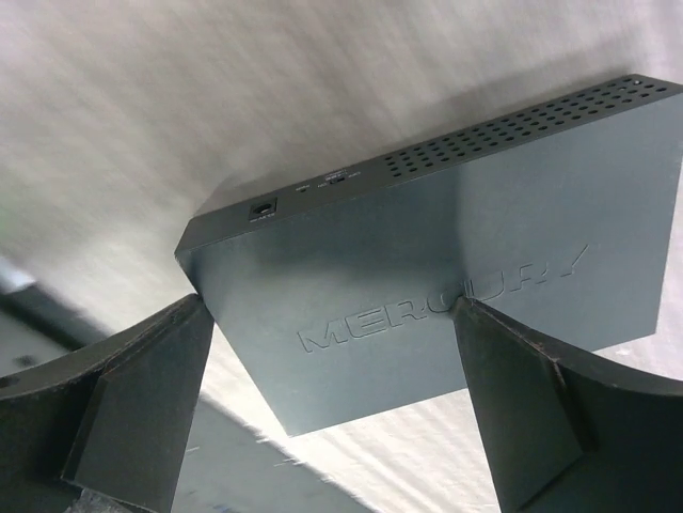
- Is it pixel (37,87) or pixel (148,308) that's closer to the camera?
a) pixel (148,308)
b) pixel (37,87)
- b)
- Tell me how far into the scene pixel (323,446) sits, measured from the camera.
a) 34cm
b) 83cm
c) 22cm
d) 53cm
- c)
- What distance is pixel (427,64) from the camera at?
a) 6cm
b) 13cm
- b)
- the depth at pixel (434,281)?
a) 20cm
b) 14cm
c) 10cm
d) 28cm
- b)
